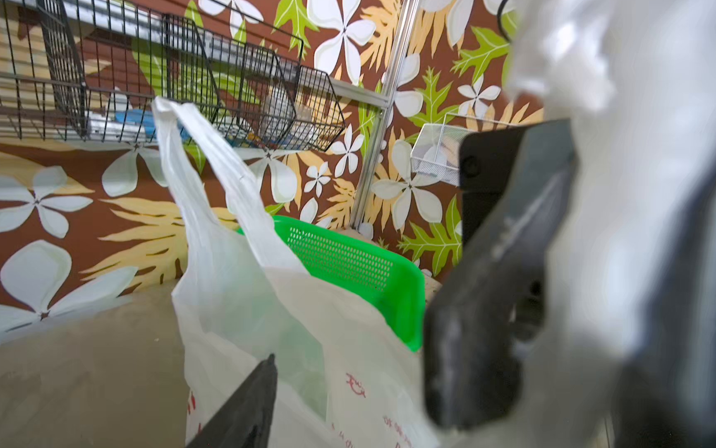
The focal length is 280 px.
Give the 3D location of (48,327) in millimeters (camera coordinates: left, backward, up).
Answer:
(428, -404, -133)

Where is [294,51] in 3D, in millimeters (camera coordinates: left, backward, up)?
(126, -557, 324)

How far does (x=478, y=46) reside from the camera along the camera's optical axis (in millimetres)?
667

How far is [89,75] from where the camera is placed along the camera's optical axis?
1.175 ft

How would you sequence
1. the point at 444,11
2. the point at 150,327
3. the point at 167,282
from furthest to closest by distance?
the point at 444,11 → the point at 167,282 → the point at 150,327

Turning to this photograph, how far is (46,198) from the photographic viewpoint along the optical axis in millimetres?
379

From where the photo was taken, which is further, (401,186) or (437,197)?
(401,186)

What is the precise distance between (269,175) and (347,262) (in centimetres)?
25.6

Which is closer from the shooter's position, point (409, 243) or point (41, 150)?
point (41, 150)

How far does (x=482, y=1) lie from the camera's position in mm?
645

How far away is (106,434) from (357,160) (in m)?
0.741

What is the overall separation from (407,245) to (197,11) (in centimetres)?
72.1

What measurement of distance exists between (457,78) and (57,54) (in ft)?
2.404

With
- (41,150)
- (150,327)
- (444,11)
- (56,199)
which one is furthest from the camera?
(444,11)

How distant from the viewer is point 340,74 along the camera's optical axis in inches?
26.48

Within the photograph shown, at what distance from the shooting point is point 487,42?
0.654m

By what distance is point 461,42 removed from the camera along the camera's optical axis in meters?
0.691

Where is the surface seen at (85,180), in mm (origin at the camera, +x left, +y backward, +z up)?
(379, -401, 58)

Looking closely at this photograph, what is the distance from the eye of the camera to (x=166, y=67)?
1.342 ft

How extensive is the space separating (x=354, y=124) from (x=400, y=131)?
14.9 cm

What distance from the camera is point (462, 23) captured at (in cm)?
68.4

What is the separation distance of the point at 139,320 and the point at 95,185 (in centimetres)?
19.7
